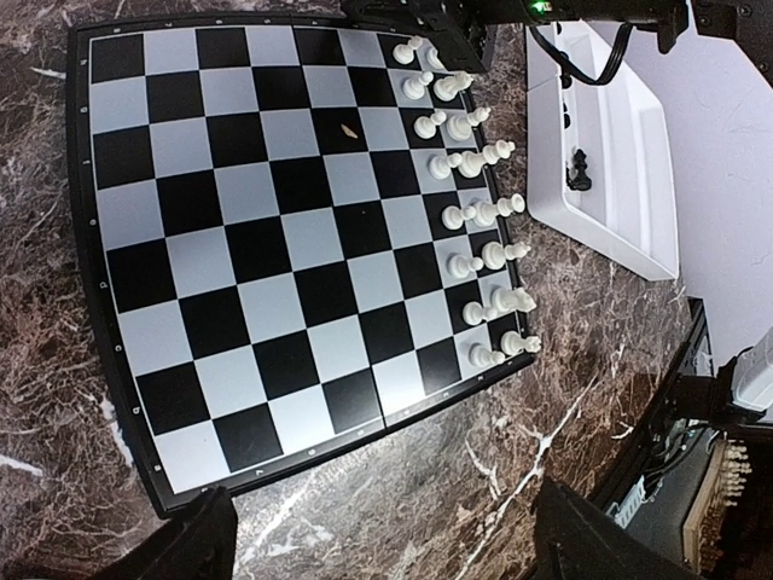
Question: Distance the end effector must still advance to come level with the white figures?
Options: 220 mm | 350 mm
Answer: 220 mm

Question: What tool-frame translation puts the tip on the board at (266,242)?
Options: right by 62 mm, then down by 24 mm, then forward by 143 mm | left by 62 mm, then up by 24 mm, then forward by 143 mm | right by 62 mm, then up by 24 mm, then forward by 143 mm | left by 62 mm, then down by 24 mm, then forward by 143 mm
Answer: left by 62 mm, then up by 24 mm, then forward by 143 mm

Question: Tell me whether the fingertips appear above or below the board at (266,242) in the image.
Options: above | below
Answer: below

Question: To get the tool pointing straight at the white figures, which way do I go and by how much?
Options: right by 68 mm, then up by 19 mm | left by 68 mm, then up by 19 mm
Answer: right by 68 mm, then up by 19 mm

